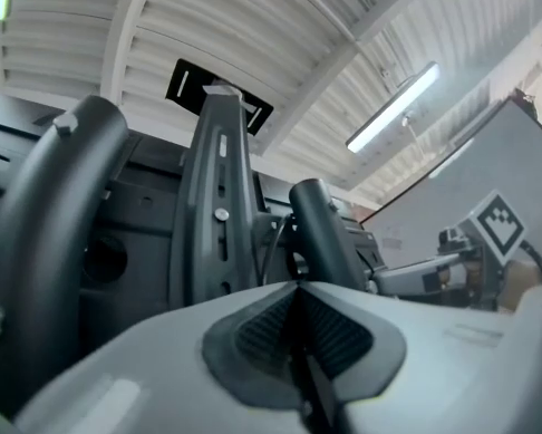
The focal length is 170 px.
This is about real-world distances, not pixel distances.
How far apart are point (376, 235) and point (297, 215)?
0.959m

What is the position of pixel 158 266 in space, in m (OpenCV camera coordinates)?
(-0.073, 0.033, 0.099)

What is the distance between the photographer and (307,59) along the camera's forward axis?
39.37 inches

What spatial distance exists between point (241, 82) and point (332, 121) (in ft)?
3.366

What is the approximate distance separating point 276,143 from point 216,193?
4.931ft

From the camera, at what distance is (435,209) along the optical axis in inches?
24.41

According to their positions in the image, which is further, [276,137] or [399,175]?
[399,175]

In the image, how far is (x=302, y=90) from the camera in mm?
1176

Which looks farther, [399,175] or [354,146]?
[399,175]

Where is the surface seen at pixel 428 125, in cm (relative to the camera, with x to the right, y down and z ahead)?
(209.3, -119.2, 148.0)

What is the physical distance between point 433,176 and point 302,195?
0.938m

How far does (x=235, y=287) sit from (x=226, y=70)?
1.500 meters

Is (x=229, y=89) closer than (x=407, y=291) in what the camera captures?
No

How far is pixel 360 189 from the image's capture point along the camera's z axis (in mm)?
2809

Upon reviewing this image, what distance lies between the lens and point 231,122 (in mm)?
225

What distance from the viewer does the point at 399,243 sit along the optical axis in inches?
30.67

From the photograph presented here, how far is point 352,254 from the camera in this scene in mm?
141

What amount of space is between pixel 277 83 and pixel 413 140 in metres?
2.034

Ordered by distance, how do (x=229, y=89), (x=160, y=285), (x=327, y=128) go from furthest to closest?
(x=327, y=128) → (x=229, y=89) → (x=160, y=285)

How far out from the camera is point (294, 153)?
6.200ft

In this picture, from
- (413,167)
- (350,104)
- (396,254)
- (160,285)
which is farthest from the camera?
(413,167)

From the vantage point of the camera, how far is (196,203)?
0.131 metres

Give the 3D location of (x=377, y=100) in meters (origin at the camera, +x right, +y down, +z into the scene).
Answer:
(1.151, -1.263, 1.368)
